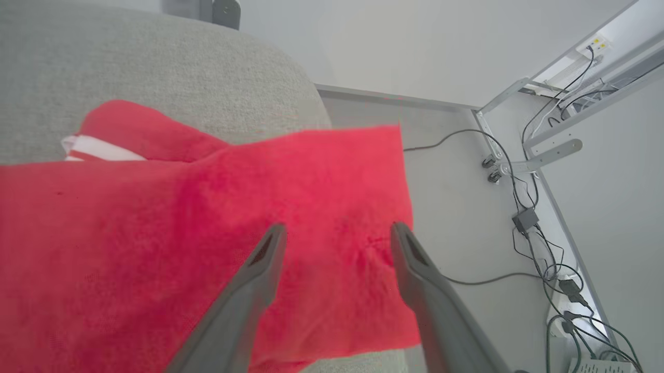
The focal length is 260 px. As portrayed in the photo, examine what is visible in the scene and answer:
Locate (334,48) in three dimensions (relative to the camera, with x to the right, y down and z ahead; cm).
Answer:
(0.8, -31.5, 58.4)

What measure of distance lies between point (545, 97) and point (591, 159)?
699 mm

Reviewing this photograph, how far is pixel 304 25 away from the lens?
0.523 m

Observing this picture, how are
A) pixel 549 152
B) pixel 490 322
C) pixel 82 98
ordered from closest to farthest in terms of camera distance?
pixel 82 98 → pixel 490 322 → pixel 549 152

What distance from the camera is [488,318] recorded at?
622 mm

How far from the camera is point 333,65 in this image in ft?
2.047

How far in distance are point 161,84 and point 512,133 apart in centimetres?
112.0

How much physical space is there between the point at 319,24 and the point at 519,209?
82.6 cm

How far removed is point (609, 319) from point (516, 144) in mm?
606

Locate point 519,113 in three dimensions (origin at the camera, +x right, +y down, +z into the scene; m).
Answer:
(0.784, -0.298, 1.042)

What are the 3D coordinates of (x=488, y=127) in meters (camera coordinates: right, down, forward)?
(0.568, -0.207, 0.907)

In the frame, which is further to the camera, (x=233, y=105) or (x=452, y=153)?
(x=452, y=153)

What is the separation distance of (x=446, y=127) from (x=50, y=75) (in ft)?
3.079

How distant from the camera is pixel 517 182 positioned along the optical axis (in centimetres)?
87.8

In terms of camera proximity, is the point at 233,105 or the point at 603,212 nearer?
the point at 233,105

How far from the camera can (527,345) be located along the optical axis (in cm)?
63.1

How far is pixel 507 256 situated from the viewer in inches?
28.71

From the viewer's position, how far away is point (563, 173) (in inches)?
29.73

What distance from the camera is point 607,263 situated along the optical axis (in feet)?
2.202

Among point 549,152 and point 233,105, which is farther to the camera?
point 549,152

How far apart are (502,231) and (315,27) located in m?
0.767

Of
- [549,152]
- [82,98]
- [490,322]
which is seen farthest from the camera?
[549,152]

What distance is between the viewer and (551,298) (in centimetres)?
72.4
